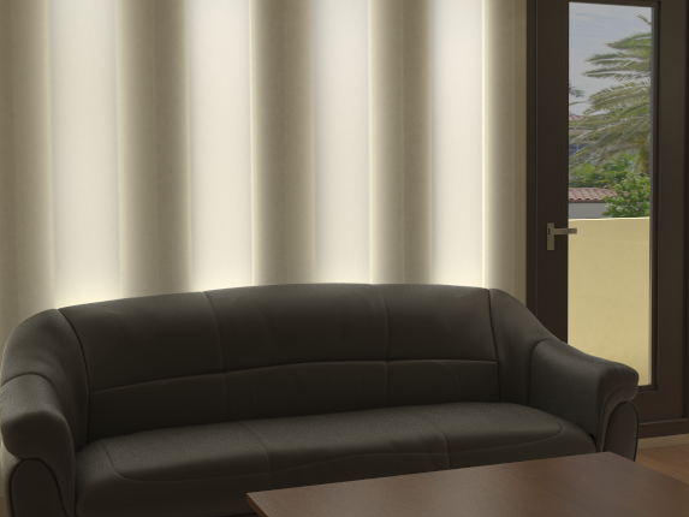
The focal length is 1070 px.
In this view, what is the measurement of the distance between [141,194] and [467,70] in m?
1.58

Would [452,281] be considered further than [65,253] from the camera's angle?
Yes

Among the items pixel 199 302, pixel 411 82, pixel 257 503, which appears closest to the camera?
pixel 257 503

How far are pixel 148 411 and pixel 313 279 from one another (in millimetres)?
1007

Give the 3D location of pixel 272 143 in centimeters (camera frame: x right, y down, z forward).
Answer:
(-31, -49, 457)

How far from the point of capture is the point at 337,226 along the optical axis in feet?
15.4

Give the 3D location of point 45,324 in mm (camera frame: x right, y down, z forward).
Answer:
(-1120, 245, 4044)

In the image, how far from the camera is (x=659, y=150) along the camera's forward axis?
5.28m

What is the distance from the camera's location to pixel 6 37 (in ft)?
13.7

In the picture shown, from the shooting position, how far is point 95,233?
4349mm

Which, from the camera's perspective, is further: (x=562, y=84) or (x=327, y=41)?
(x=562, y=84)

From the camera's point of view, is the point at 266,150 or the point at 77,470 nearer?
the point at 77,470

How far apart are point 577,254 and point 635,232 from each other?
350 millimetres

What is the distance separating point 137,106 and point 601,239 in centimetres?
235

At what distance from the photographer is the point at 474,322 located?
4520 mm

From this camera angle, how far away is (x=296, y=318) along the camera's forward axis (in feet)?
13.9

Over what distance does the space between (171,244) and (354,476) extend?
4.46 feet

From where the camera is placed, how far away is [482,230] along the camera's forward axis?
16.2ft

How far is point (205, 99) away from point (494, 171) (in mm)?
1390

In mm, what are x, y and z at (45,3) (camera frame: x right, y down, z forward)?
(-1177, -1006, 4225)

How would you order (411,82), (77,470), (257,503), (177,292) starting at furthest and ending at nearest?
1. (411,82)
2. (177,292)
3. (77,470)
4. (257,503)

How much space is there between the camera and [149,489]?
11.3 ft

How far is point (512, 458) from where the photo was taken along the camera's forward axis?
386cm
